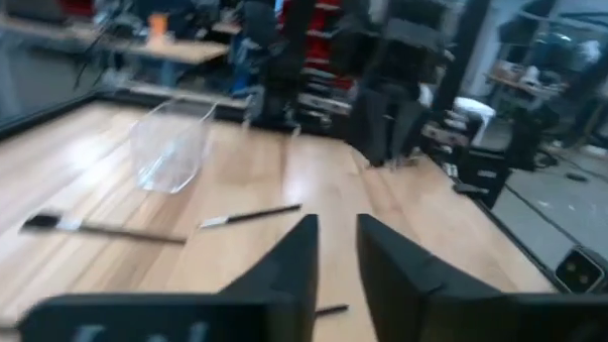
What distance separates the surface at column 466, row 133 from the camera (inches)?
12.6in.
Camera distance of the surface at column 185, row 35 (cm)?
222.7cm.
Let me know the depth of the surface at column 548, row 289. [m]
0.370m.
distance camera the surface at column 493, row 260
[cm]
40.4cm.
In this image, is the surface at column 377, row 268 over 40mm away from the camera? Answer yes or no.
Yes.
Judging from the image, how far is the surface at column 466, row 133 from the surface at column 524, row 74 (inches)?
185.4in.
